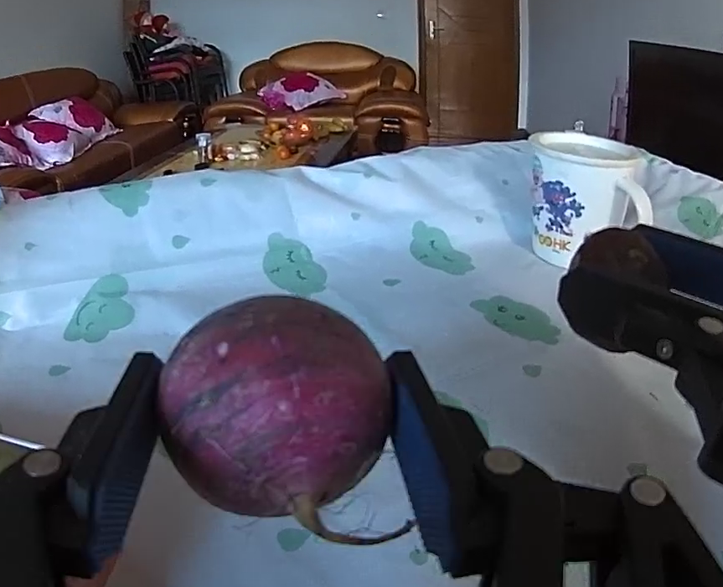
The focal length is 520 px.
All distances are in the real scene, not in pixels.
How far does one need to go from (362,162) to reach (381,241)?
0.090 meters

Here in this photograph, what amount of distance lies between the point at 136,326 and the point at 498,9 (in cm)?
436.1

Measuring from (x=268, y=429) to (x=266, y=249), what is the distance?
313 millimetres

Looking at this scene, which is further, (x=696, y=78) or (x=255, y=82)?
(x=255, y=82)

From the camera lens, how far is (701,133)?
130.9cm

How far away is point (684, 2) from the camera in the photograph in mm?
1529

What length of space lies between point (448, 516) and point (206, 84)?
4.232 meters

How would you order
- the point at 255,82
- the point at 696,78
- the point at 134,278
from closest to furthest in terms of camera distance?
the point at 134,278
the point at 696,78
the point at 255,82

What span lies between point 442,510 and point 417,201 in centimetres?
38.1

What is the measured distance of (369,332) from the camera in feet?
1.059

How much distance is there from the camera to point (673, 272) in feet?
0.506

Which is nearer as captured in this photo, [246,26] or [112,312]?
[112,312]

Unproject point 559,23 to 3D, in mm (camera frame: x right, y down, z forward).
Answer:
(1494, -1838, 3103)

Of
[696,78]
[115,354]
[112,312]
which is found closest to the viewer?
[115,354]

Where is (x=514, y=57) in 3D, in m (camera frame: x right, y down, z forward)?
(1.377, -1.942, 3.905)

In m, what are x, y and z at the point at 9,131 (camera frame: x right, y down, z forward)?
(-1.704, -0.767, 1.982)

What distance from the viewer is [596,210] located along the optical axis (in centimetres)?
36.9

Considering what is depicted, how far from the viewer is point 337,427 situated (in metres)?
0.095

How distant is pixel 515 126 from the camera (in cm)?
417.6

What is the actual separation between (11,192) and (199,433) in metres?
1.646

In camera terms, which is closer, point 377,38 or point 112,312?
point 112,312

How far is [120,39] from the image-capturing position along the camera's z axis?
365.3 cm

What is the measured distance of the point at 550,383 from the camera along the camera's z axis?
27.5 cm
